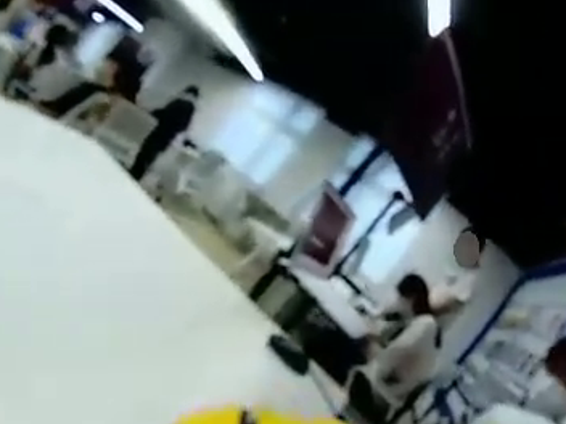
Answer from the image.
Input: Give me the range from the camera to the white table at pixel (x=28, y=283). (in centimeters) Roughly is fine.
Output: 27
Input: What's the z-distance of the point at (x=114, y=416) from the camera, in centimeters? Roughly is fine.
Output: 22
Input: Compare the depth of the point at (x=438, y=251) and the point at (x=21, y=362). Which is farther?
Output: point at (x=438, y=251)
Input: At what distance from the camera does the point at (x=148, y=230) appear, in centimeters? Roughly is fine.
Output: 69
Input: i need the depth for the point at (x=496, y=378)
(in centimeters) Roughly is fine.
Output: 216
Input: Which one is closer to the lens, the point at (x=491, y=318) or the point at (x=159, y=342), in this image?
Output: point at (x=159, y=342)
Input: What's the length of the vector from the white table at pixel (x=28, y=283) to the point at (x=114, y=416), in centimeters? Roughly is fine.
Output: 17
